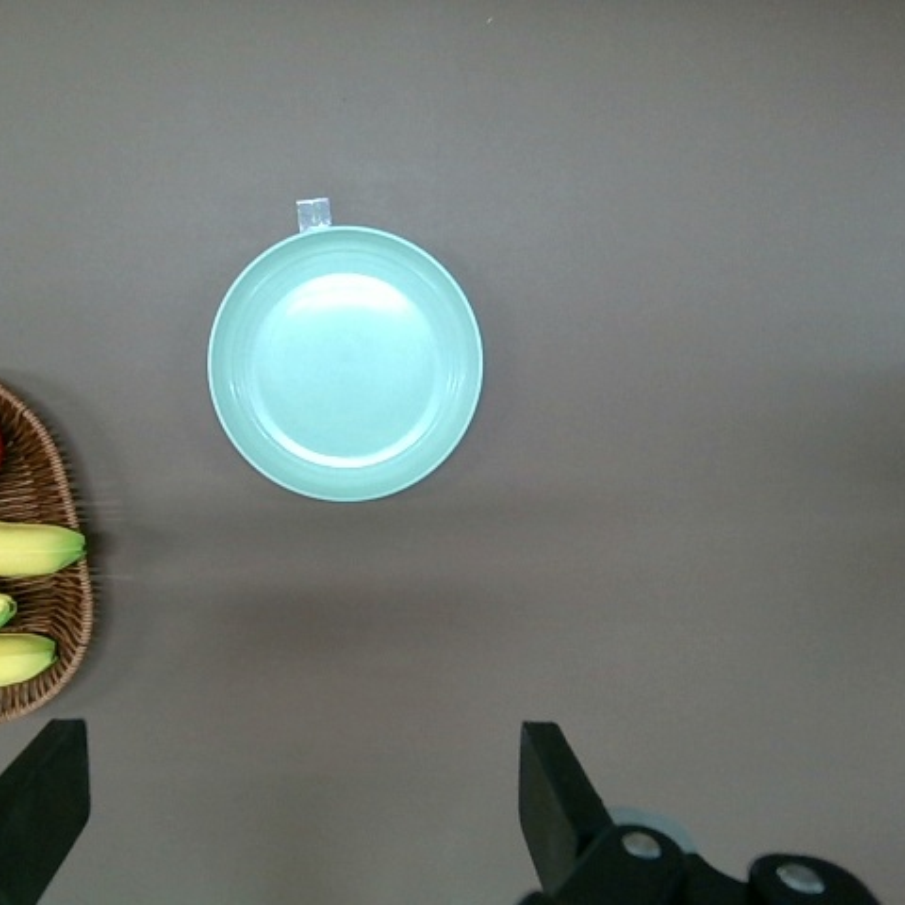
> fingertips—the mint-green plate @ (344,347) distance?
From the fingertips, the distance to the mint-green plate @ (344,347) comes to 40.5 centimetres.
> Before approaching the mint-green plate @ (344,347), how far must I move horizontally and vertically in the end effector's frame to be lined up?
To line the gripper up with the mint-green plate @ (344,347) in its own frame, it should move 0.3 centimetres to the right and 11.2 centimetres up.
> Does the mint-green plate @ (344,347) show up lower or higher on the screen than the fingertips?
The mint-green plate @ (344,347) is higher in the picture.
